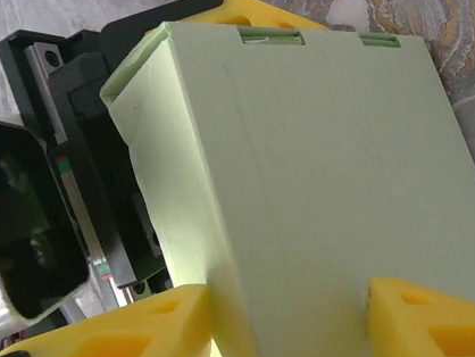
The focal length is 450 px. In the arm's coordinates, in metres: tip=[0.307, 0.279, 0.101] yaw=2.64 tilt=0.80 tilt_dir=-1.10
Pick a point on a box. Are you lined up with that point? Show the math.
Box: at (317, 177)
Spot straight below the gripper: (289, 300)
Offset right in the picture ≈ 0.000 m
Offset up in the picture ≈ 0.025 m
Picture right, in the arm's axes = (cos(yaw), sin(yaw)) = (cos(2.64), sin(2.64)) = (-0.877, 0.481)
Picture up, in the arm's axes = (-sin(yaw), cos(yaw)) = (-0.481, -0.877)
Move = offset right × picture right + offset up × picture up = 0.000 × (-0.877, 0.481) + 0.025 × (-0.481, -0.877) = (-0.012, -0.022) m
New position = tip + move = (0.307, 0.279) + (-0.012, -0.022) = (0.295, 0.257) m
Length of the move = √((-0.012)² + (-0.022)²) = 0.025 m
Lined up (within 0.02 m)? 0.025 ≥ 0.02, so no
